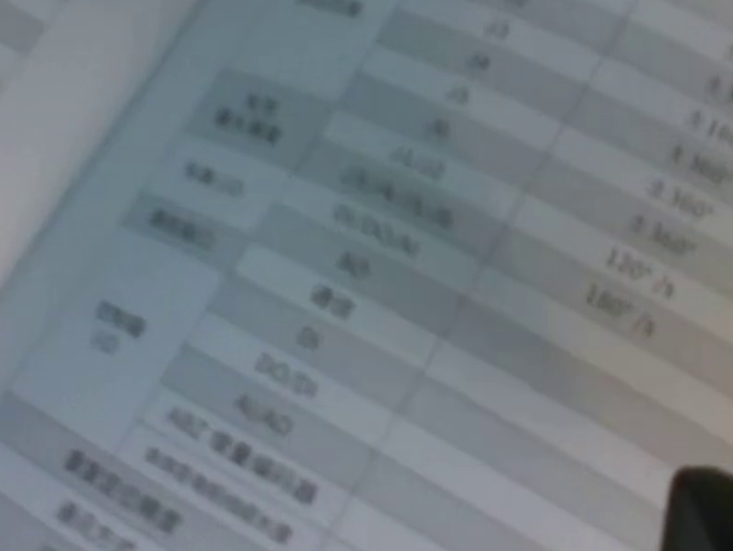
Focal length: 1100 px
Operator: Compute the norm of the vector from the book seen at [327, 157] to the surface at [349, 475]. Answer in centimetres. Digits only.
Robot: 5.2
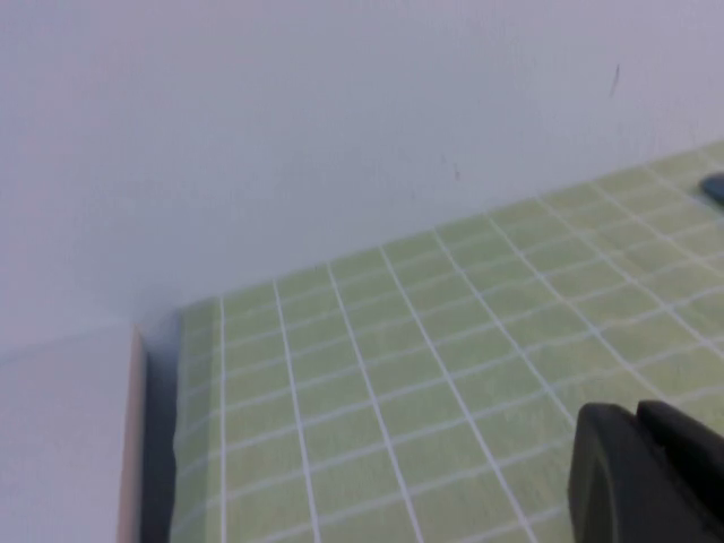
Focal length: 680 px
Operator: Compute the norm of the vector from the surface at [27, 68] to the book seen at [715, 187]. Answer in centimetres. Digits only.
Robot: 52.2
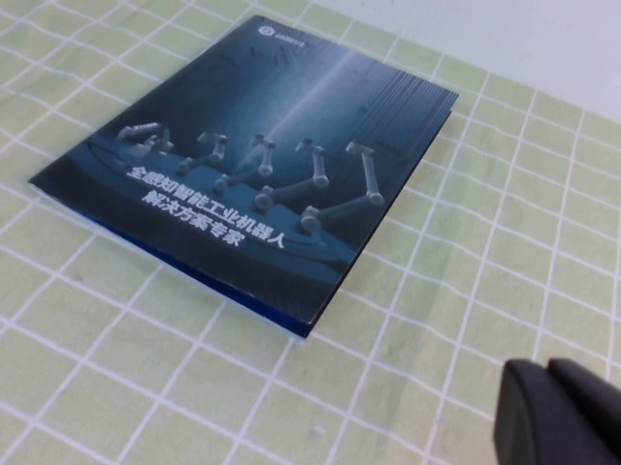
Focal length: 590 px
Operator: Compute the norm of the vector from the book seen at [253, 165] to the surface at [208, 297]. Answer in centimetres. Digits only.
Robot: 11.2
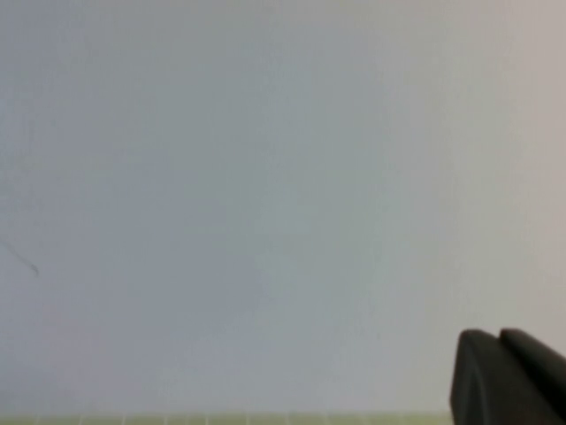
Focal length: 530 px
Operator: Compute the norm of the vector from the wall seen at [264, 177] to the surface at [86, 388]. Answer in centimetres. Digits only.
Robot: 30.9
